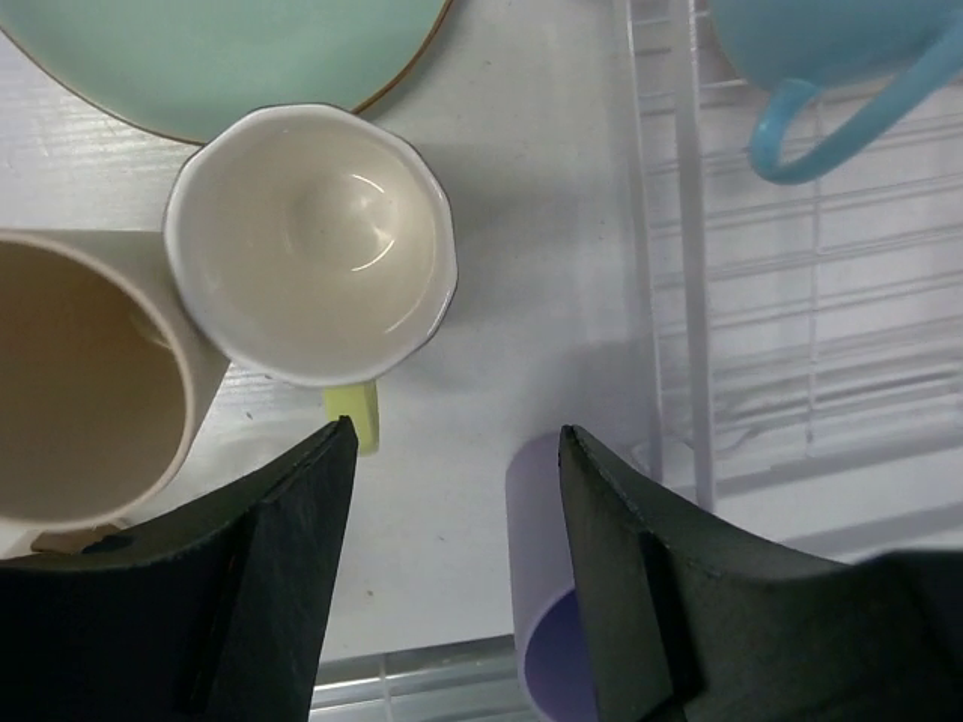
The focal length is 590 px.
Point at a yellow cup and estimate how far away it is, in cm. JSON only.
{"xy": [310, 241], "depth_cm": 27.7}
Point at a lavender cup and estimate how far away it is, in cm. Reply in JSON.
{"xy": [536, 572], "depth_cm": 22.7}
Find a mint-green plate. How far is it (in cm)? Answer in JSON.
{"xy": [226, 60], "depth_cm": 24.5}
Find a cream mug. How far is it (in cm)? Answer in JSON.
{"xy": [75, 390], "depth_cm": 21.5}
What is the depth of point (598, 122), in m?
0.279
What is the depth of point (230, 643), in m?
0.078
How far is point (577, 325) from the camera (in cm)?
30.9
